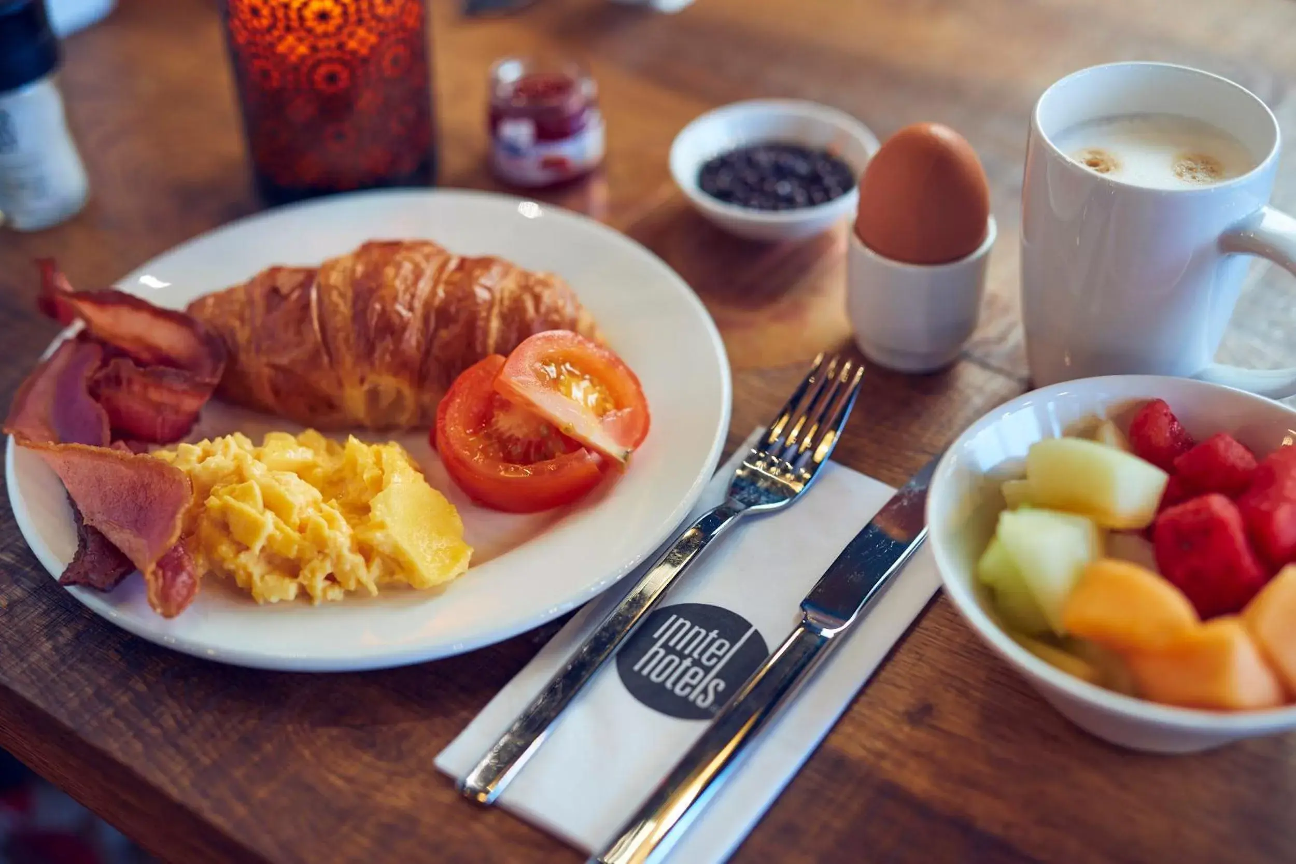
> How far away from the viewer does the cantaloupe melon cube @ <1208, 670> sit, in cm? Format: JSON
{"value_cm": 47.2}
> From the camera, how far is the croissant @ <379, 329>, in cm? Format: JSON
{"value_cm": 62.6}
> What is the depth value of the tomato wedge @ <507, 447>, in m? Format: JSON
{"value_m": 0.593}
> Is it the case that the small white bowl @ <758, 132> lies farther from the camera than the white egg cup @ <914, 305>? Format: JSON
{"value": true}
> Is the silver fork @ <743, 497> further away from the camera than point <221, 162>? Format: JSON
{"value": false}
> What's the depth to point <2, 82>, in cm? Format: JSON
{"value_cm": 68.2}
